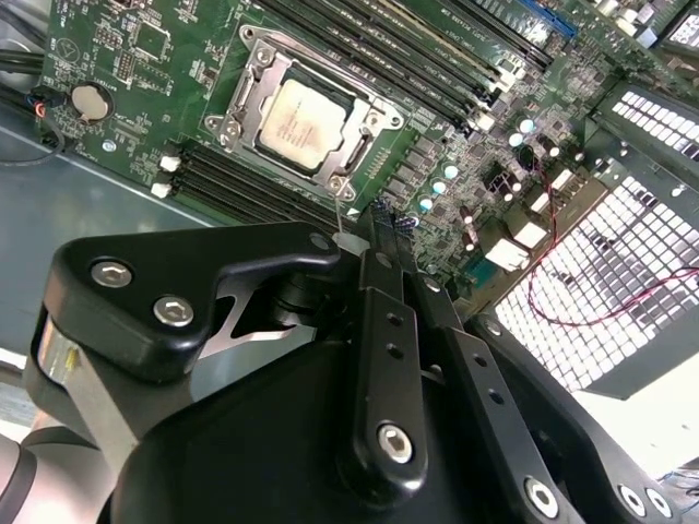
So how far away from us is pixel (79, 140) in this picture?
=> It's 268 mm away.
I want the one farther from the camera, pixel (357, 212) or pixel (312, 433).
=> Pixel (357, 212) is the farther one.
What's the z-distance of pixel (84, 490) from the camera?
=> 316 mm from the camera.
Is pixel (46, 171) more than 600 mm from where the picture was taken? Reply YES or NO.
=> NO
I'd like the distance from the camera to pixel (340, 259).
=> 118 mm.
